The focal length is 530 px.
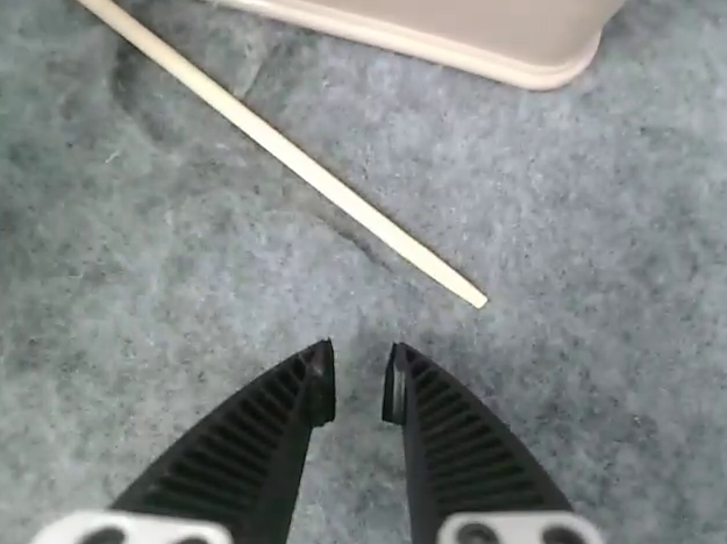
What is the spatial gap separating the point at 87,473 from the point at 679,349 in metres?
0.157

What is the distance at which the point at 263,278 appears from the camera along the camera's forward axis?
14.1 centimetres

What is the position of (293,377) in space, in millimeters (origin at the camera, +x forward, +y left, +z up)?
(113, 15, -23)

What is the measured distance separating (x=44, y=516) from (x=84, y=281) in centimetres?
5.9

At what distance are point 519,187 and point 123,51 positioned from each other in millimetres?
116

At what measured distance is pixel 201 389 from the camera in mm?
137

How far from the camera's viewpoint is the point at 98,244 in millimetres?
140

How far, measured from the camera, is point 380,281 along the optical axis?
0.466ft

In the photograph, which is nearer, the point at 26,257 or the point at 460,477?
the point at 460,477

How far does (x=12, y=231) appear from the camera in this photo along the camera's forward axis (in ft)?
0.458

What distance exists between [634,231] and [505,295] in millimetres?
40

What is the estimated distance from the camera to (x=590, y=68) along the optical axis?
152 millimetres

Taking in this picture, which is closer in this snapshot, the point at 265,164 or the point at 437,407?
the point at 437,407

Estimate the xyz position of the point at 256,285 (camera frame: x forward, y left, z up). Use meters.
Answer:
(0.140, 0.029, -0.004)

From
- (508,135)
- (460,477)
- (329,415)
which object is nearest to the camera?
(460,477)

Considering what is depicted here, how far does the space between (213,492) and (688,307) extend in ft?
0.427

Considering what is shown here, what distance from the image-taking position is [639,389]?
141 mm

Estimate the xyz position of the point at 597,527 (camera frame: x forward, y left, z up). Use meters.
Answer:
(0.136, -0.059, -0.065)

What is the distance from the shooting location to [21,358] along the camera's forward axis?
0.446 ft

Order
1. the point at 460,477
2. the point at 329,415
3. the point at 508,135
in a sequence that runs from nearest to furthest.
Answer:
the point at 460,477 < the point at 329,415 < the point at 508,135

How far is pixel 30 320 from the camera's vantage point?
0.449ft

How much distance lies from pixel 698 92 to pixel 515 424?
0.356ft
